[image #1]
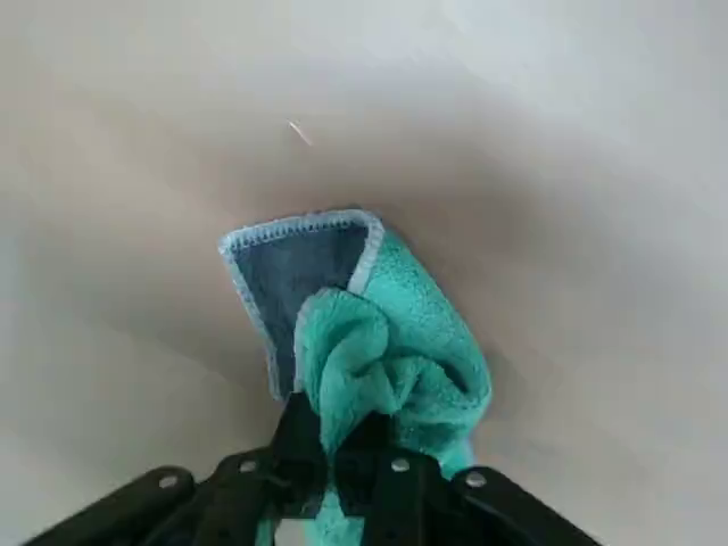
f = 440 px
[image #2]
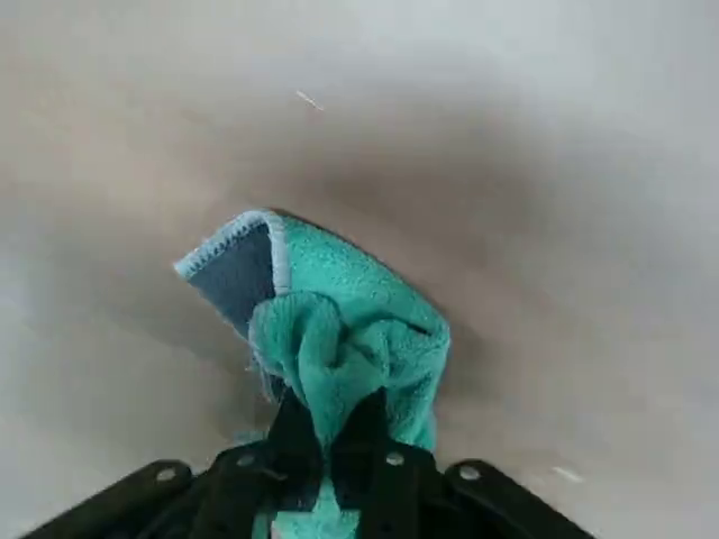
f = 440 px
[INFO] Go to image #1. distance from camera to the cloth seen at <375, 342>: 13.7 cm
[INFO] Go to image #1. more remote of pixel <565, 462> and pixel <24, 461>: Pixel <24, 461>
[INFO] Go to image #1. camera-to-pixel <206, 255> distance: 16.3 cm
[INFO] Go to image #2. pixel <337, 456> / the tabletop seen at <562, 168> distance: 10.6 cm
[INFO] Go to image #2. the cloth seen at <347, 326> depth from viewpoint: 14.3 cm
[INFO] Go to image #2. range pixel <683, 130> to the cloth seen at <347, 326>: 11.5 cm
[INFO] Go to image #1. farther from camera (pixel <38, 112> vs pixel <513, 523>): Pixel <38, 112>
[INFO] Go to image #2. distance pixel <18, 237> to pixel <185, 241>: 7.4 cm
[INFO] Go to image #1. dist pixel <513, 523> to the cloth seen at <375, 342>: 6.5 cm
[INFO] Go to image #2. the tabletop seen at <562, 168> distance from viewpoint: 13.2 cm
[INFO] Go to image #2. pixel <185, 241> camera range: 16.4 cm
